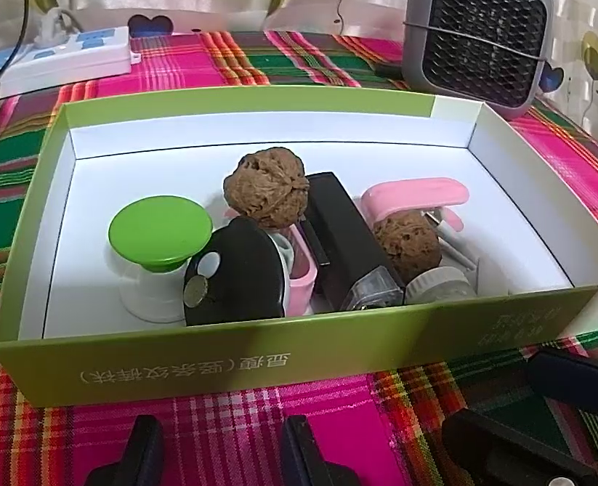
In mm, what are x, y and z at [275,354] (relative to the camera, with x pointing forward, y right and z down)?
(120, -6, 31)

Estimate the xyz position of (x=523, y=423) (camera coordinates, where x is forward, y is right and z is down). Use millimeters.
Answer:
(137, 83, 60)

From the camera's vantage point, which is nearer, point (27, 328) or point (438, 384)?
point (27, 328)

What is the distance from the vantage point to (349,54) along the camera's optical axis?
421 millimetres

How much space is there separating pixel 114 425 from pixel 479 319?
0.118 meters

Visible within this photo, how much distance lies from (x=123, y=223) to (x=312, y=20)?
0.411m

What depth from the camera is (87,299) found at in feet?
0.488

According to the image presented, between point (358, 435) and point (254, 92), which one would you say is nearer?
point (358, 435)

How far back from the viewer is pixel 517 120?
1.195 feet

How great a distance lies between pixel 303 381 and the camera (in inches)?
5.33

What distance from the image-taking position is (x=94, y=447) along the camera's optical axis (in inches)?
4.30

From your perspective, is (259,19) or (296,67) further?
(259,19)

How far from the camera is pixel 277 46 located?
0.417 metres

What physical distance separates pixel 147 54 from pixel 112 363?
13.85 inches

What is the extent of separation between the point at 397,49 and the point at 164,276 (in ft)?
1.433

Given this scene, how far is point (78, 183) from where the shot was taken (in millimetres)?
200

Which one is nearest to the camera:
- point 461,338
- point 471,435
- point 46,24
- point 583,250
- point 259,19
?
point 471,435

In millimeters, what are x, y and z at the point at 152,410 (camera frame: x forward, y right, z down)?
(122, -43, 50)

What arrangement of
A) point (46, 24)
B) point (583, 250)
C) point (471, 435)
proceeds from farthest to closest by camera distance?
point (46, 24) → point (583, 250) → point (471, 435)

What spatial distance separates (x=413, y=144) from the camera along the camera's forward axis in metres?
0.267

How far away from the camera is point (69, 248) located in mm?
167

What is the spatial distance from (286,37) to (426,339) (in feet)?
1.309

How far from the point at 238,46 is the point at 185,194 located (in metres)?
0.261
